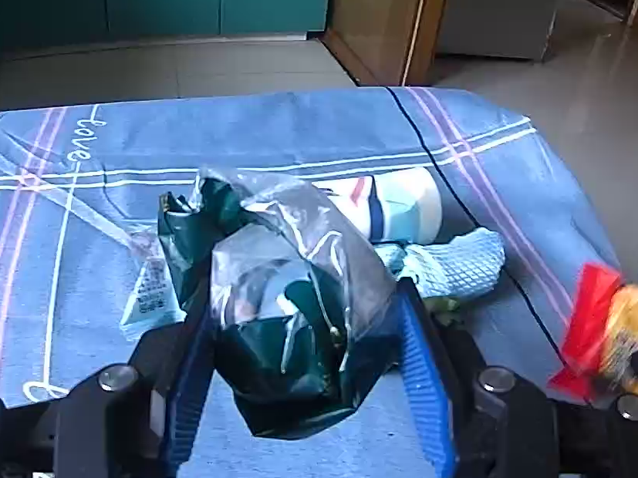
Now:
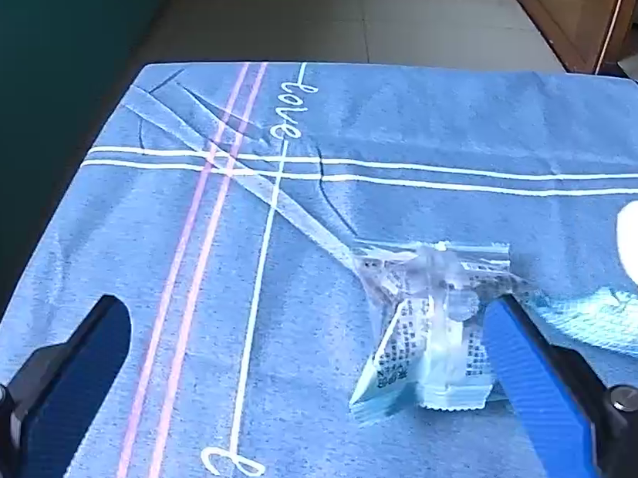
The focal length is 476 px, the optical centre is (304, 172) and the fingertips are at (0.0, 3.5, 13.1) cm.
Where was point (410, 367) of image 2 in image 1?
[165, 297]
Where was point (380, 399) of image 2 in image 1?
[144, 322]
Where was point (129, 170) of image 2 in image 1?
out of view
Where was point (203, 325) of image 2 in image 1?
[18, 296]
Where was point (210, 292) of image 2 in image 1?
[22, 272]
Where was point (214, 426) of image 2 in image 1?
[31, 366]
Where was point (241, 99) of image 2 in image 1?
[45, 135]
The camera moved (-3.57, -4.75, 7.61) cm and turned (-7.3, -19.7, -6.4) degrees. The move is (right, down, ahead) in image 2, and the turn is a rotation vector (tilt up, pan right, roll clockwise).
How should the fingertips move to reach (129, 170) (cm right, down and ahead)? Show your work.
Match in image 1: out of view, so can't triangulate
Estimated depth ≈ 29.1 cm
Right of the camera ≈ -11.2 cm
Down from the camera ≈ -0.1 cm
From the fingertips = (right, down, depth) - fingertips = (-11.2, -0.1, 29.1) - (0.0, 3.5, 13.1) = (-11.2, -3.6, 16.0) cm
Would the fingertips close on that exact spot? no
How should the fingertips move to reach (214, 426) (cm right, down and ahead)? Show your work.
Match in image 1: (31, 366)
Lens distortion: large, but it mostly cancels out here
With the camera's turn undone = (31, 366) rotated by (7.3, 19.7, 6.4) degrees = (211, 261)
Shift in y = 261 - 426 = -165 px
Pixels from centre = 261 - 172 = 89 px
Depth = (focal length × move down - pixels from centre × move ahead) / shift = (476 × (-4.75) - 89 × 7.61) / (-165) = (-2261 - 677.29) / (-165) = -2938.29 / (-165) = 17.8 cm
Right of the camera ≈ -3.8 cm
Down from the camera ≈ 10.8 cm
From the fingertips = (right, down, depth) - fingertips = (-3.8, 10.8, 17.8) - (0.0, 3.5, 13.1) = (-3.8, 7.3, 4.7) cm
Would the fingertips close on that exact spot? no
